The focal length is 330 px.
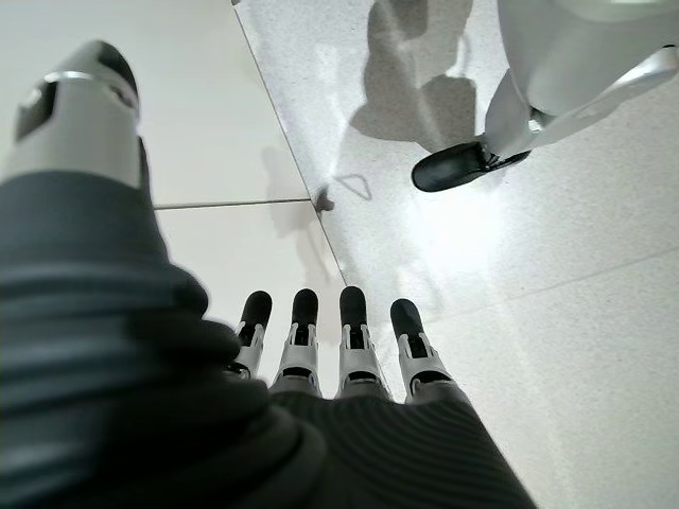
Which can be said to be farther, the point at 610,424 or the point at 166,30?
the point at 610,424

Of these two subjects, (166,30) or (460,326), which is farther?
(460,326)

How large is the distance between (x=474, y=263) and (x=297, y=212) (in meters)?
0.32

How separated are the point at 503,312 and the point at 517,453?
242mm

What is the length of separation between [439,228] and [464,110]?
0.632ft

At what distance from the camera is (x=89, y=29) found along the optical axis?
0.20 meters

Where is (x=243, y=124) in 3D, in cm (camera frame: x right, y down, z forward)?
(-8.4, -12.9, 38.5)

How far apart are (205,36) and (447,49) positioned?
37.9 cm

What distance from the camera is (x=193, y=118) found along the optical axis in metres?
0.28

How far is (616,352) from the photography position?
1.726ft

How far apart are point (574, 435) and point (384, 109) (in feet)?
2.02

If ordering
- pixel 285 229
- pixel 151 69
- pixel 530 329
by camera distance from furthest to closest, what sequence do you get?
pixel 530 329 → pixel 285 229 → pixel 151 69

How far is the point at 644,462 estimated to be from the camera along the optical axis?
1.739ft

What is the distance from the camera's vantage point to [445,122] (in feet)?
1.81

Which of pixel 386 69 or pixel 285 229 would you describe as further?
pixel 386 69

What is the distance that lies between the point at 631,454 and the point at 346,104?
0.72 meters

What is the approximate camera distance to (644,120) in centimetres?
50.0

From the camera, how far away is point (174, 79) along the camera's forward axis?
0.27m

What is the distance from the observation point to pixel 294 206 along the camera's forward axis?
47.0 cm

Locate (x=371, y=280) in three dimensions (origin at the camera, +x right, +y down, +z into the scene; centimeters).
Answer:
(10.1, 8.1, 61.2)

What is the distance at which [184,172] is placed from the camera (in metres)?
0.24

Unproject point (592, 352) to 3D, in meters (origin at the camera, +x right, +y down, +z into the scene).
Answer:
(0.429, 0.180, 0.535)

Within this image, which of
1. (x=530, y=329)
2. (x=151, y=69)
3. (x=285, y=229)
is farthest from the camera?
(x=530, y=329)
